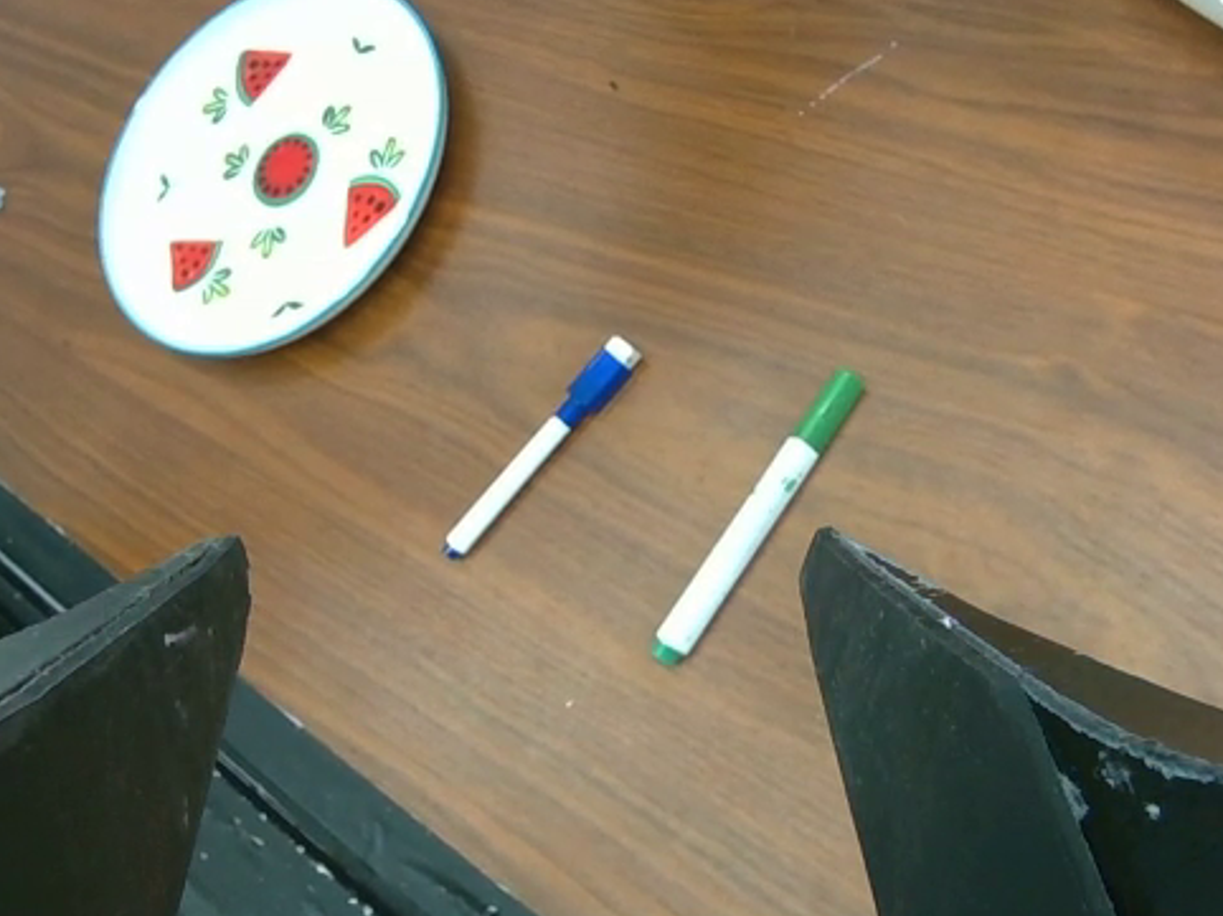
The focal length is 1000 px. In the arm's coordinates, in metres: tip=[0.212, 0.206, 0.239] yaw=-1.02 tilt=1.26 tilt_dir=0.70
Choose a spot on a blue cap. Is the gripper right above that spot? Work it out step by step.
Blue cap: pixel (615, 364)
Going straight down, the gripper lands at: (798, 692)
Offset right in the picture ~ -0.057 m
Offset up in the picture ~ 0.125 m
Picture right, in the arm's axes = (cos(yaw), sin(yaw)) = (cos(-1.02), sin(-1.02)) = (0.523, -0.852)
Picture up, in the arm's axes = (-sin(yaw), cos(yaw)) = (0.852, 0.523)
Move = offset right * picture right + offset up * picture up = -0.057 * (0.523, -0.852) + 0.125 * (0.852, 0.523) = (0.077, 0.114) m
Target = tip + move = (0.212, 0.206) + (0.077, 0.114) = (0.289, 0.320) m
Length of the move = sqrt(0.077**2 + 0.114**2) = 0.138 m
Lined up (within 0.02 m)? 0.138 >= 0.02, so no
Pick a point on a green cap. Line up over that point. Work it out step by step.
Green cap: pixel (833, 402)
Going straight down, the gripper lands at: (798, 692)
Offset right in the picture ~ 0.023 m
Offset up in the picture ~ 0.099 m
Picture right, in the arm's axes = (cos(yaw), sin(yaw)) = (cos(-1.02), sin(-1.02)) = (0.523, -0.852)
Picture up, in the arm's axes = (-sin(yaw), cos(yaw)) = (0.852, 0.523)
Move = offset right * picture right + offset up * picture up = 0.023 * (0.523, -0.852) + 0.099 * (0.852, 0.523) = (0.096, 0.032) m
Target = tip + move = (0.212, 0.206) + (0.096, 0.032) = (0.308, 0.238) m
Length of the move = sqrt(0.096**2 + 0.032**2) = 0.101 m
Lined up to begin with (within 0.02 m)? 0.101 >= 0.02, so no
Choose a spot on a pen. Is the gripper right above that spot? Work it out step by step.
Pen: pixel (800, 452)
Going straight down, the gripper lands at: (798, 692)
Offset right in the picture ~ 0.010 m
Offset up in the picture ~ 0.082 m
Picture right, in the arm's axes = (cos(yaw), sin(yaw)) = (cos(-1.02), sin(-1.02)) = (0.523, -0.852)
Picture up, in the arm's axes = (-sin(yaw), cos(yaw)) = (0.852, 0.523)
Move = offset right * picture right + offset up * picture up = 0.010 * (0.523, -0.852) + 0.082 * (0.852, 0.523) = (0.075, 0.034) m
Target = tip + move = (0.212, 0.206) + (0.075, 0.034) = (0.287, 0.240) m
Length of the move = sqrt(0.075**2 + 0.034**2) = 0.082 m
Lined up (within 0.02 m)? 0.082 >= 0.02, so no
